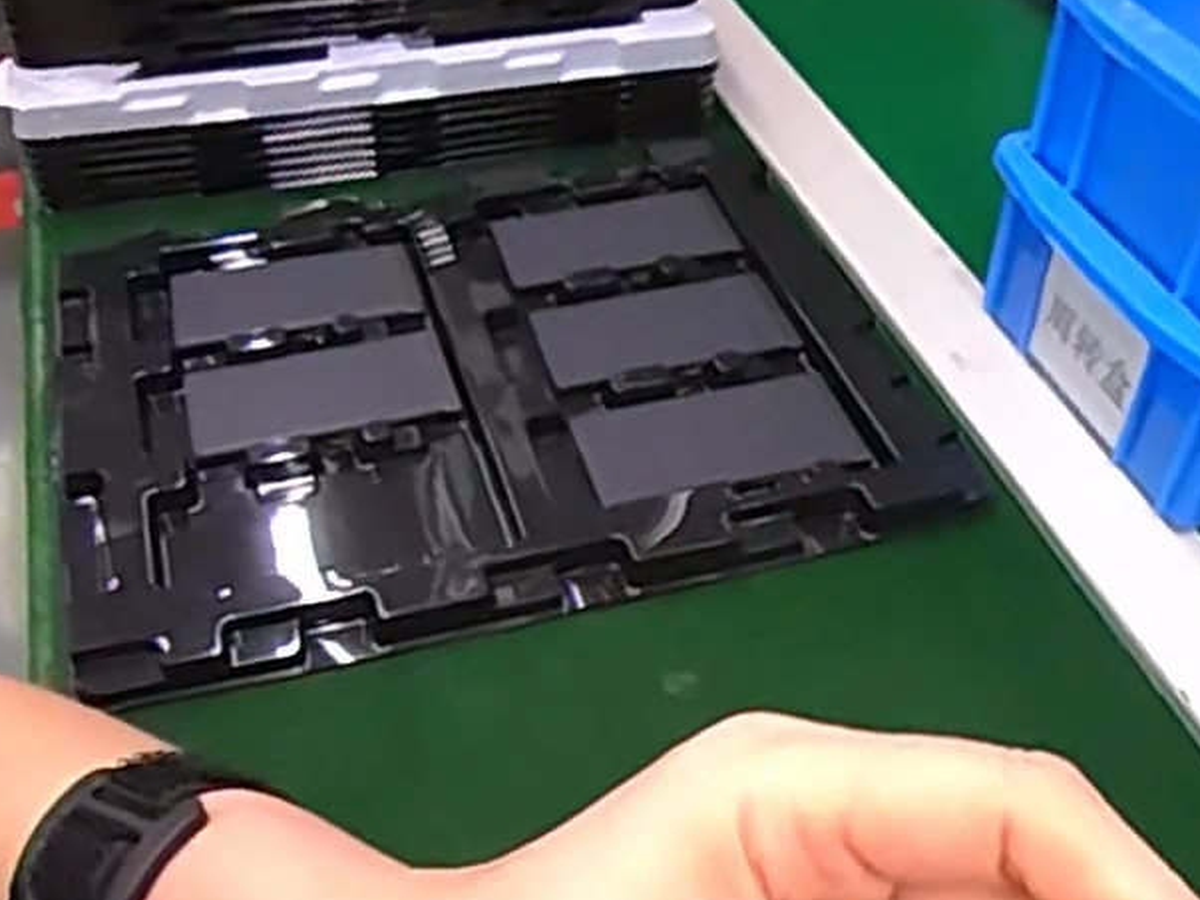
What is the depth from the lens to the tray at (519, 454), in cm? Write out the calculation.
Opposite edges: (63, 608), (956, 430)
Real size across the line of sight: about 31.6 cm
Size in the image = sqrt((956 - 63)^2 + (608 - 430)^2) = 911 px
Focal length: about 1330 px
Distance = focal length * real size / size in the image = 1330 * 31.6 / 911 = 46.1 cm
